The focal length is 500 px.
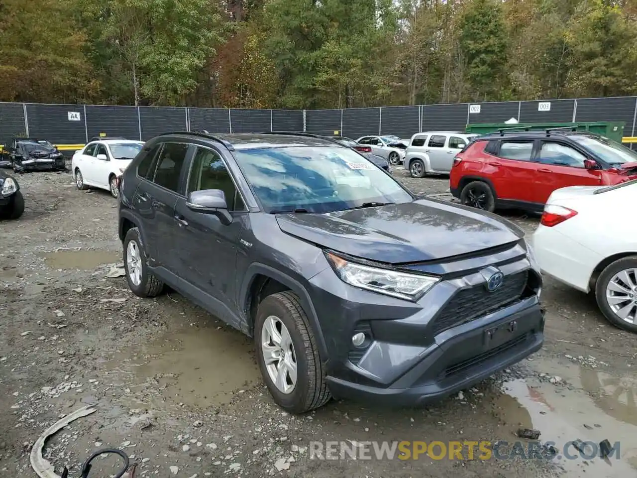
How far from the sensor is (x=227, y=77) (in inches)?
1506

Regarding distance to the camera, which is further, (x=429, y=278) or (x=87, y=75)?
(x=87, y=75)

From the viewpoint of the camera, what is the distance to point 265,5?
3838cm

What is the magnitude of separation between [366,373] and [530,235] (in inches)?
259

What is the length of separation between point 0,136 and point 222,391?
86.0 ft

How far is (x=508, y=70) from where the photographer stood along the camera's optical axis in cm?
3803

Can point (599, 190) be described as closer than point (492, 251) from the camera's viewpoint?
No

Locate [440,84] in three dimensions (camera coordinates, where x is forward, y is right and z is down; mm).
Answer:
(39406, 9682, -12256)

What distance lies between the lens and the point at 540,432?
310cm

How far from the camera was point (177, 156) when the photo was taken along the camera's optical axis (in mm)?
4645

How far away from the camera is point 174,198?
4.43 meters

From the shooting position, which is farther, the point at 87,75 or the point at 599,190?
the point at 87,75

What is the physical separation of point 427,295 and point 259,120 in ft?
99.0

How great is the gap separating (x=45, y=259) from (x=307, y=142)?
4.89 metres

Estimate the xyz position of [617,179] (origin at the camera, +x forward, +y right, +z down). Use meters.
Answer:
(8.06, 4.87, -0.96)

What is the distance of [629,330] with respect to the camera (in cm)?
445

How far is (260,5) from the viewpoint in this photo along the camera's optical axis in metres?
43.5

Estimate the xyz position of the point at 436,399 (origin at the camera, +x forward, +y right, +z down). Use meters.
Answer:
(2.71, 0.65, 0.88)

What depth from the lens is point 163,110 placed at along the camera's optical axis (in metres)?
28.3

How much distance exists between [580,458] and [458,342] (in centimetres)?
103

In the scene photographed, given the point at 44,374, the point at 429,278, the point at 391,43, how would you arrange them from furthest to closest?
1. the point at 391,43
2. the point at 44,374
3. the point at 429,278

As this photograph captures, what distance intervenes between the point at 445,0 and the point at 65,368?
132 feet

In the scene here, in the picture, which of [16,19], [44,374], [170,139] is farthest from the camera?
[16,19]
